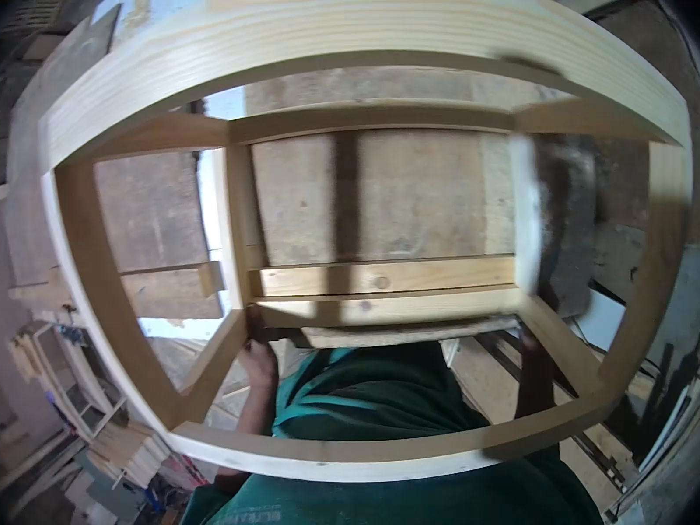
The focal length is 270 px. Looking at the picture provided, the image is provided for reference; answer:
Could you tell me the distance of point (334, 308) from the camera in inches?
14.07

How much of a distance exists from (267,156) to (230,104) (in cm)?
10.4

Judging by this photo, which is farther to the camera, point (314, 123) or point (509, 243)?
point (509, 243)

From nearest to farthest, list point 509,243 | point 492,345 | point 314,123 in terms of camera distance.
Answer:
point 314,123, point 509,243, point 492,345

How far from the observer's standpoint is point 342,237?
14.61 inches

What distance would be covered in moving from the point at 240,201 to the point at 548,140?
0.47 meters

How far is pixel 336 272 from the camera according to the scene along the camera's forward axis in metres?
0.36

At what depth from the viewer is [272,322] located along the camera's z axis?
37.0 centimetres

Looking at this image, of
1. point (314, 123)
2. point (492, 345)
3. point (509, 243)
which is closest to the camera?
point (314, 123)

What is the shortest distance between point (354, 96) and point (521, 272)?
1.110 ft

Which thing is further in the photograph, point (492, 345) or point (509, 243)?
point (492, 345)

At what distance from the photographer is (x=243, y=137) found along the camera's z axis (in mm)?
322

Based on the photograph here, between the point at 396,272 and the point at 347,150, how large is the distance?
0.17 meters

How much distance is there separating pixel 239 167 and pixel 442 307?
341 millimetres

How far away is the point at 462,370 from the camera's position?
3.767 feet

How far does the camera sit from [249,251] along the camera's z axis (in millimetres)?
369

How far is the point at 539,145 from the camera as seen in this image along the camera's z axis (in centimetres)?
31.4

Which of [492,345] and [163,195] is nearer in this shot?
[163,195]

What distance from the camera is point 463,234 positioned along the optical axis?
1.195 ft

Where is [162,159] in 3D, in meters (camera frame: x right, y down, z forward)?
(-0.293, -0.164, 0.331)

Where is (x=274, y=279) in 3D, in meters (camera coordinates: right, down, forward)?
(-0.105, 0.024, 0.372)

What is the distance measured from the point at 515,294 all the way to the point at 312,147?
35.1 cm

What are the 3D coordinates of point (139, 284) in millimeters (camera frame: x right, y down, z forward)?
(-357, 36, 360)
